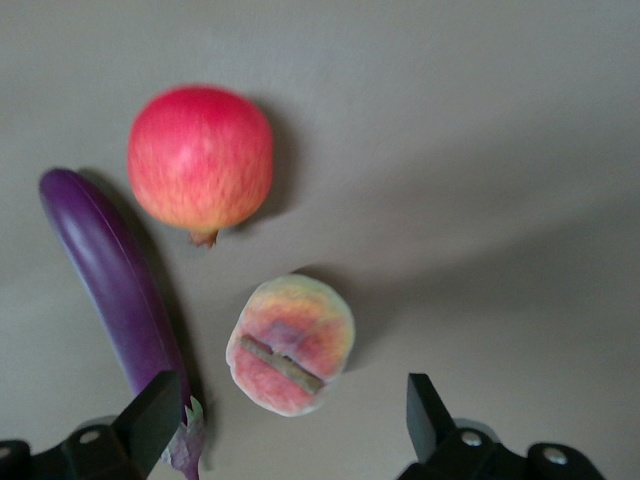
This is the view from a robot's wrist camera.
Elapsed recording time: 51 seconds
Estimate how far from the lens the eggplant at (116,281) is. (in cm) Format: JSON
=> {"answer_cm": 23.7}
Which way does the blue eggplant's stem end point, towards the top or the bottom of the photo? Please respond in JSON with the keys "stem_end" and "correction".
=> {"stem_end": "bottom", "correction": "The eggplant is purple, not blue."}
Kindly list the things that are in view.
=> A pomegranate, an eggplant, a peach and two black gripper fingers are visible on a grey surface.
Which of the surface at (530,368) and the surface at (155,443) is at the greater distance from the camera? Format: JSON
=> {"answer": "surface at (530,368)"}
From the camera's point of view, is the peach at (290,345) or the pomegranate at (200,161) farther away? Format: JSON
=> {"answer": "peach"}
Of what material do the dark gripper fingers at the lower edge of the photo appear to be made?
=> Apparently black plastic or metal.
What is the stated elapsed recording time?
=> 51 seconds
Taking depth into account, what's the distance between the peach at (290,345) and the surface at (35,288)? (in cm) Format: JSON
=> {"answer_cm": 21.9}
